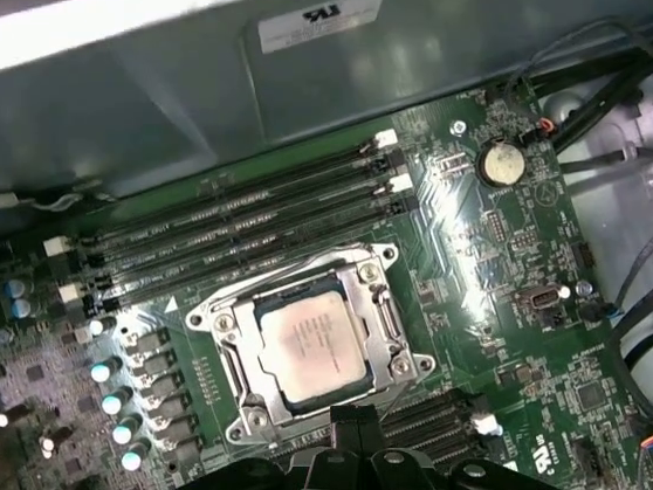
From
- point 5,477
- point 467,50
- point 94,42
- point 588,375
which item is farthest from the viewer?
point 588,375

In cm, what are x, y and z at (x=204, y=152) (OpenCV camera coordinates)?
(-5.0, -3.8, 19.0)

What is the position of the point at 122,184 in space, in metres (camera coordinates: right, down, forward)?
(-0.088, -0.026, 0.201)

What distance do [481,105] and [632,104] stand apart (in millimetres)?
92

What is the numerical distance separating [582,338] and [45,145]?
24.1 cm

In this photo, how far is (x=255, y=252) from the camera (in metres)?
0.21

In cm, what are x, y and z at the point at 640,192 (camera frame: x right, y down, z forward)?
(16.9, -2.8, 24.6)

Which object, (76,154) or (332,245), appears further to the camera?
(332,245)

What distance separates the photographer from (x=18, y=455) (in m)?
0.20

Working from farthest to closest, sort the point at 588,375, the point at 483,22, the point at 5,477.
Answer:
the point at 588,375 > the point at 5,477 > the point at 483,22

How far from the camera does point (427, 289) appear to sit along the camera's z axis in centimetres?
22.2

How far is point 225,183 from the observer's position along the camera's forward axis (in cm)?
21.5

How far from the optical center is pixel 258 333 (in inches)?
8.18

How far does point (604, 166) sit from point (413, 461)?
21.0 cm

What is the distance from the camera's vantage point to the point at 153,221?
8.28 inches

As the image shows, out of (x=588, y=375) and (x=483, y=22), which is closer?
(x=483, y=22)

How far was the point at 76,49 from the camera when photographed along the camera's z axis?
66 millimetres

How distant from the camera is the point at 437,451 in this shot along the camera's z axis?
0.22 meters

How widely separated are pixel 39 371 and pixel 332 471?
16.7cm

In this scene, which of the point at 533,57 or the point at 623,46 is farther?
the point at 623,46

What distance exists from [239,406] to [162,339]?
46 mm

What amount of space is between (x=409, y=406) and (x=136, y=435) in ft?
0.41

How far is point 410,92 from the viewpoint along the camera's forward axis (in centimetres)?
20.5
